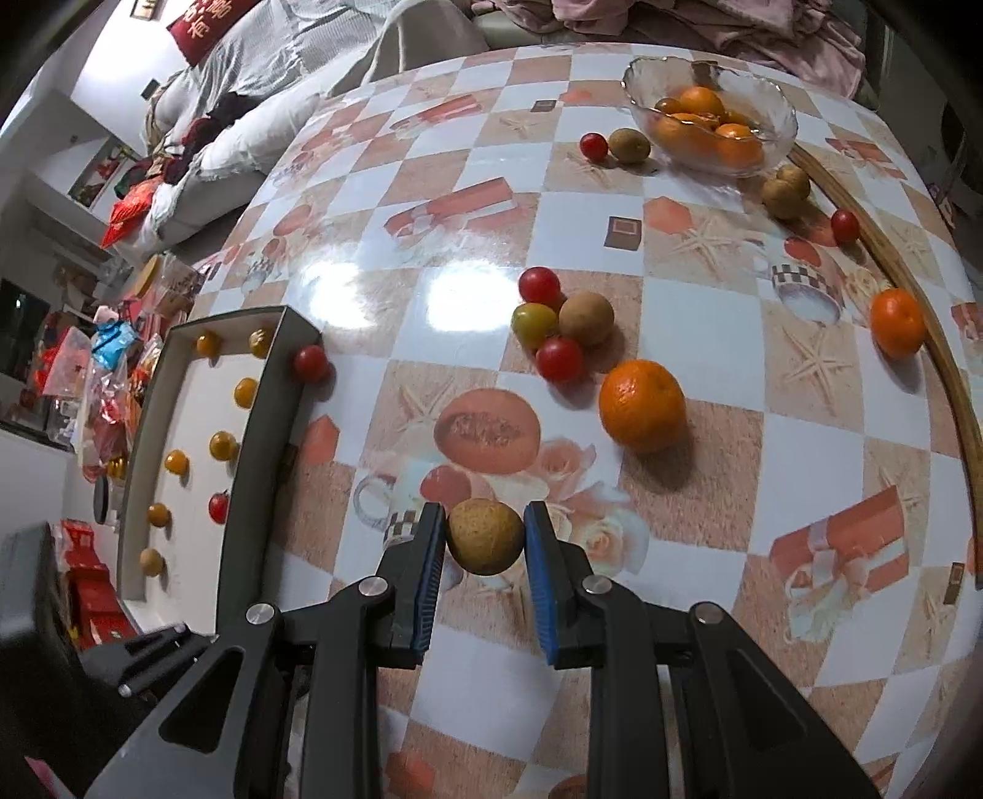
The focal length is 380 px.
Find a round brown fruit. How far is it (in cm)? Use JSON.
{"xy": [485, 536], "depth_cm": 10.6}
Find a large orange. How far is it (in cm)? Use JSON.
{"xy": [642, 404], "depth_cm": 13.1}
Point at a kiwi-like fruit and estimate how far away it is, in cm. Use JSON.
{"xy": [630, 145], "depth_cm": 18.1}
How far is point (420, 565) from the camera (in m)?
0.09
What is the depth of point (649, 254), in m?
0.18
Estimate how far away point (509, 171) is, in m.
0.23
